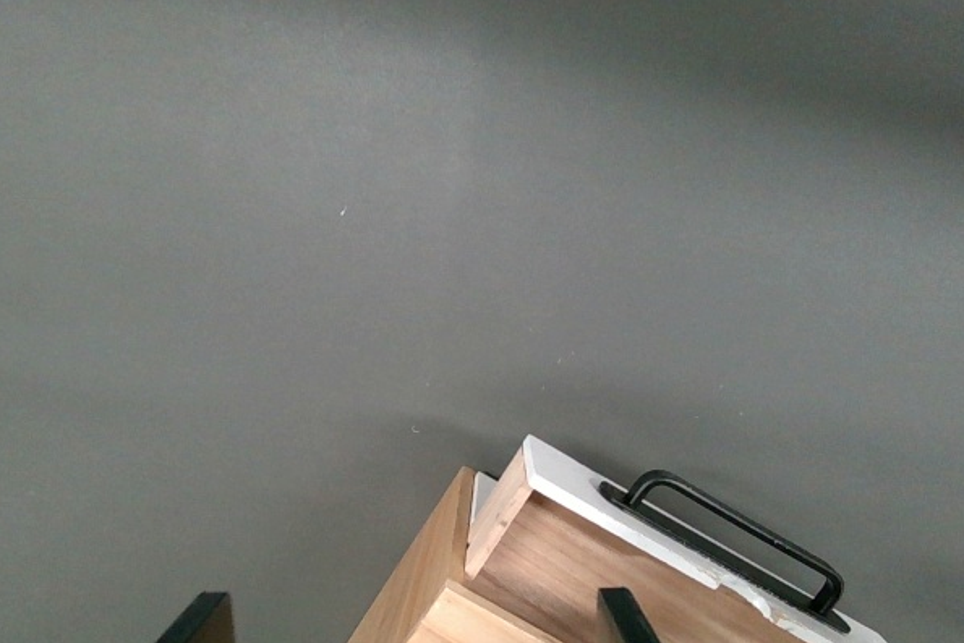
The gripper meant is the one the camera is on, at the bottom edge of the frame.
After going 20 cm forward, am I still short of the handle? Answer in JSON.
Answer: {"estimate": true}
Must the jaws be moved left so they line up with the handle? Answer in JSON.
Answer: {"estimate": false}
